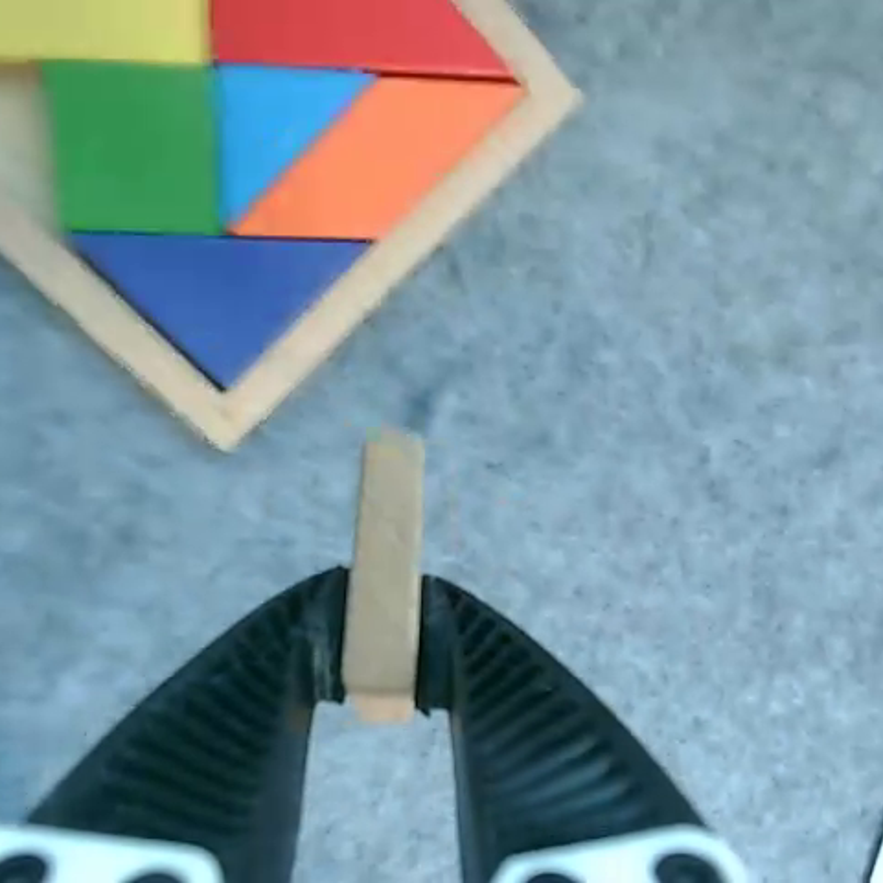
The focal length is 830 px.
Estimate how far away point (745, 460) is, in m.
0.226
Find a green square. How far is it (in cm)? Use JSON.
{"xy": [129, 124], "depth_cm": 18.2}
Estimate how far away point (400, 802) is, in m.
0.236
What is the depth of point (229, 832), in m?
0.079
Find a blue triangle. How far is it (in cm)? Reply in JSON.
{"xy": [273, 111], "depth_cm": 18.5}
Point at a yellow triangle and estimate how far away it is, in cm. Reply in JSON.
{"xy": [159, 32], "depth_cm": 17.9}
